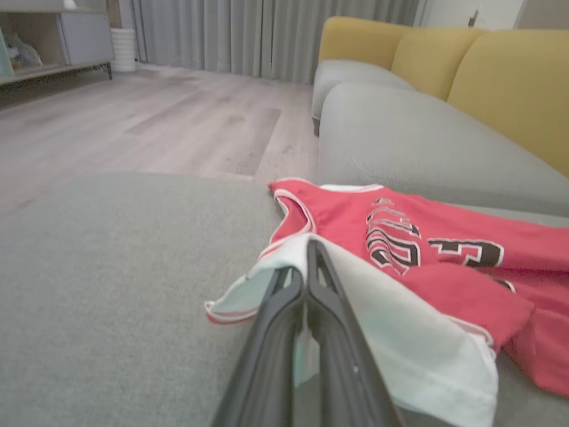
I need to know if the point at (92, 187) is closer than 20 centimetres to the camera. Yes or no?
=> No
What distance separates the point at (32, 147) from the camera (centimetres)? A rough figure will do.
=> Roughly 131 centimetres
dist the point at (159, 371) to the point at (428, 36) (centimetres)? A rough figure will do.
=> Roughly 219 centimetres
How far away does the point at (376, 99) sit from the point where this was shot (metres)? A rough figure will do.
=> Roughly 1.04 metres
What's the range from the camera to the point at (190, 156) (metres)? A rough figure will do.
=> Roughly 1.36 metres
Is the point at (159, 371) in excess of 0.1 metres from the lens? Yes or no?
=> Yes
